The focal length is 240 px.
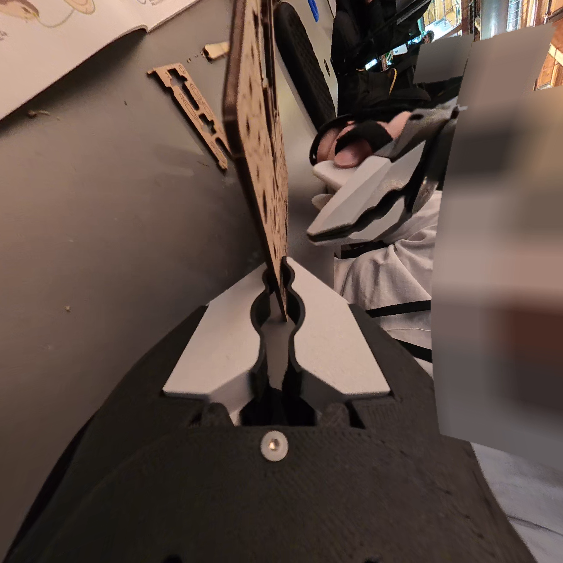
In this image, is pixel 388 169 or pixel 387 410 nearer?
pixel 387 410

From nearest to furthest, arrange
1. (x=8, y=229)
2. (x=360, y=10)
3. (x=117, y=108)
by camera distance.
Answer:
(x=8, y=229), (x=117, y=108), (x=360, y=10)

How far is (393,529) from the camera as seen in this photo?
4.0 cm

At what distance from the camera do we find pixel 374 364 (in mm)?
72

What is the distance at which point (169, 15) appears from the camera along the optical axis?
15.7cm

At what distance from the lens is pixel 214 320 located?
3.48 inches

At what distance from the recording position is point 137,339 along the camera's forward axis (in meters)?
0.11

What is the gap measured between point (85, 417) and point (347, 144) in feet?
0.68

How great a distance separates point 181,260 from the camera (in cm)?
13.3

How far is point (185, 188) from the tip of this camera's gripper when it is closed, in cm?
7.3

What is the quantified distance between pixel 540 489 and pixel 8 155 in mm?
404

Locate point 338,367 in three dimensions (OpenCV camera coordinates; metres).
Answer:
(0.017, 0.026, 0.071)

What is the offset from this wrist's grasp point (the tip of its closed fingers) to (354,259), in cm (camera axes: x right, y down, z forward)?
(13.3, -2.6, 27.6)

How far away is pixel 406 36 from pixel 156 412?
7.708 ft

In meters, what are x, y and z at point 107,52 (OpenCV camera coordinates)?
(-0.089, -0.117, 0.120)

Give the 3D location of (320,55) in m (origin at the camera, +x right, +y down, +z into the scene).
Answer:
(0.090, -0.517, 0.539)

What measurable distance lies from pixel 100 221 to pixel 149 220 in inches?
0.89

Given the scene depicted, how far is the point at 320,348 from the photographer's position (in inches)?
3.03

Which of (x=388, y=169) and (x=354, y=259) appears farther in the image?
(x=354, y=259)

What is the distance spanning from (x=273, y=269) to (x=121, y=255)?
7.0cm

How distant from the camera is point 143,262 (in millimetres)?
115

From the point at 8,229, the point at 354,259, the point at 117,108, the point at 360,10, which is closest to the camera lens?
the point at 8,229

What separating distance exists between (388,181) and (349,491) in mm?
157

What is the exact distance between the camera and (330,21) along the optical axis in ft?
2.95

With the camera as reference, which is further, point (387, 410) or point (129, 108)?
point (129, 108)

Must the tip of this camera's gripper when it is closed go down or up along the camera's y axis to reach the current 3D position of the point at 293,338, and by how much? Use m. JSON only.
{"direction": "down", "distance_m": 0.034}

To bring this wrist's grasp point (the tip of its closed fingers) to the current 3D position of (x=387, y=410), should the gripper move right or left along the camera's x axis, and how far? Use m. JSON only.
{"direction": "right", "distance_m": 0.028}
